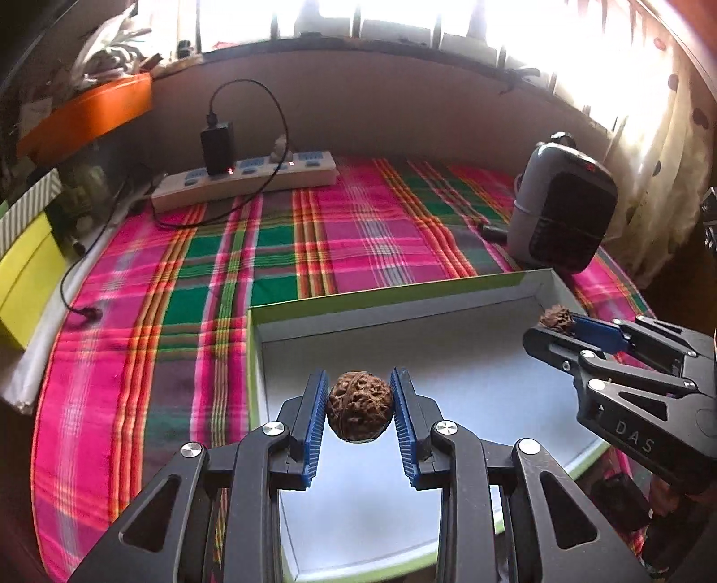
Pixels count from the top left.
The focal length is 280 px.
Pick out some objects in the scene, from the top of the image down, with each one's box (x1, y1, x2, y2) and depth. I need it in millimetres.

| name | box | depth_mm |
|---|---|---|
| black power adapter | [201, 121, 236, 176] | 267 |
| white power strip | [151, 151, 338, 213] | 313 |

